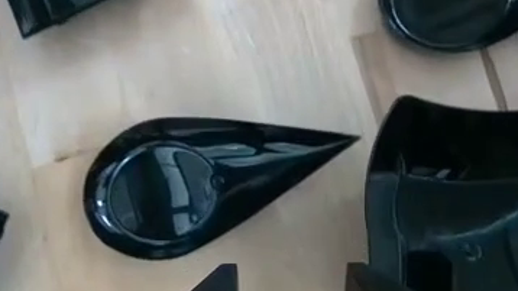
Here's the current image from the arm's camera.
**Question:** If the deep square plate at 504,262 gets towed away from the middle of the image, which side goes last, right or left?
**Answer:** Left.

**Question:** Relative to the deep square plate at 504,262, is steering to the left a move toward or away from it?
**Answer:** Away from.

